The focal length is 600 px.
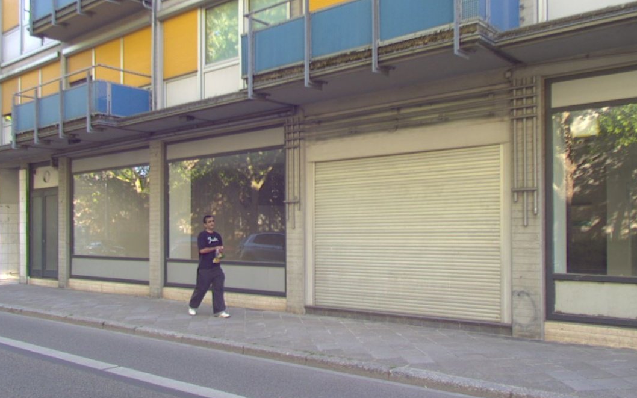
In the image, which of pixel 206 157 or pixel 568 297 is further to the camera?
pixel 206 157

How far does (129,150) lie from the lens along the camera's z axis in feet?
45.3

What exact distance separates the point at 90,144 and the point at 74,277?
131 inches

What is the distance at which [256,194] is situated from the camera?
21.1 metres

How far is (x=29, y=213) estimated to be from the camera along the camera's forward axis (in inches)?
654

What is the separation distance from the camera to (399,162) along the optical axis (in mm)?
9471

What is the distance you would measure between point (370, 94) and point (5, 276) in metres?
13.8

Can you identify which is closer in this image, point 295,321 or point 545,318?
point 545,318

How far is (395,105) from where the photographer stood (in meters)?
9.34

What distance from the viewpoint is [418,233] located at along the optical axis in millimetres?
9163

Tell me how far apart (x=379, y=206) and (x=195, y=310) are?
372 cm

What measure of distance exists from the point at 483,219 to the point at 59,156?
11.3 meters

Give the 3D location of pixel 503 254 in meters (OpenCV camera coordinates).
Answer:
(2.52, 0.75, 8.41)

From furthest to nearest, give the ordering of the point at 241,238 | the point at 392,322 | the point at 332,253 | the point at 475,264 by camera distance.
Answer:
1. the point at 241,238
2. the point at 332,253
3. the point at 392,322
4. the point at 475,264

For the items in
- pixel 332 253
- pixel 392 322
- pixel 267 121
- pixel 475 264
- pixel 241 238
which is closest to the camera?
pixel 475 264

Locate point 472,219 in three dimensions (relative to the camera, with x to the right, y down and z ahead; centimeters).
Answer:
(216, 29, 868)

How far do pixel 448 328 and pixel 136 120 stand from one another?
7.25 m

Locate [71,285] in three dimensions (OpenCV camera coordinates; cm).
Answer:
(-644, 218, 1516)

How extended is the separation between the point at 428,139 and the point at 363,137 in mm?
1158

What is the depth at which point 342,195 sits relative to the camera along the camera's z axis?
10022 mm

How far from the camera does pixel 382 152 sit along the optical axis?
9.64m

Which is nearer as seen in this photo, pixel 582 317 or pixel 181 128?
pixel 582 317

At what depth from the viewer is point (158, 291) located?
42.1 ft
